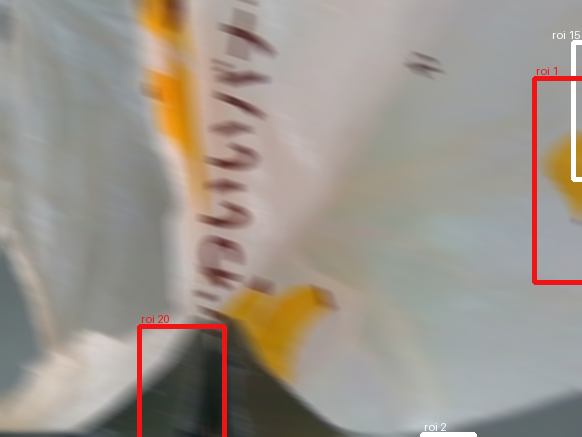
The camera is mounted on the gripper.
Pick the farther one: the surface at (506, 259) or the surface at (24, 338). the surface at (24, 338)
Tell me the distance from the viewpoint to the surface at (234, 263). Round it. 15 centimetres
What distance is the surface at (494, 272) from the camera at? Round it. 31 centimetres
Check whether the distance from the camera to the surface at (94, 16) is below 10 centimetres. no
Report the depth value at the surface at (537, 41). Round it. 31 centimetres
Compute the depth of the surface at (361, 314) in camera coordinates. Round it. 30 centimetres
